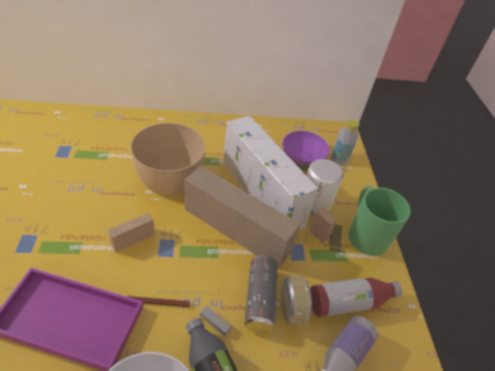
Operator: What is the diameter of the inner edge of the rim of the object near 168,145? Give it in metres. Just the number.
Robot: 0.156
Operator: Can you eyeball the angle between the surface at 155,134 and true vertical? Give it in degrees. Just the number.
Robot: 4
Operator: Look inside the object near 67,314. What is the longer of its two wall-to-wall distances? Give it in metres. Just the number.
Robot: 0.205
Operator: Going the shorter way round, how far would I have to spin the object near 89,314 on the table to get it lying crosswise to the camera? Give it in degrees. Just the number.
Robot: 15
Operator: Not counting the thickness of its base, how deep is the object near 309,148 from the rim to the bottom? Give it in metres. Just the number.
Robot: 0.037
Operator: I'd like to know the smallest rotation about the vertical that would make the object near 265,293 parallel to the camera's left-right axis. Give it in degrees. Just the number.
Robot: 85
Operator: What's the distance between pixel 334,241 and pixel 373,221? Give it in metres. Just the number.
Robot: 0.108
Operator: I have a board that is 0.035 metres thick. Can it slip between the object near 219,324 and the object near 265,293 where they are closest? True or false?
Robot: false
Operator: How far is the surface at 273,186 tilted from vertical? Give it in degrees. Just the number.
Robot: 0
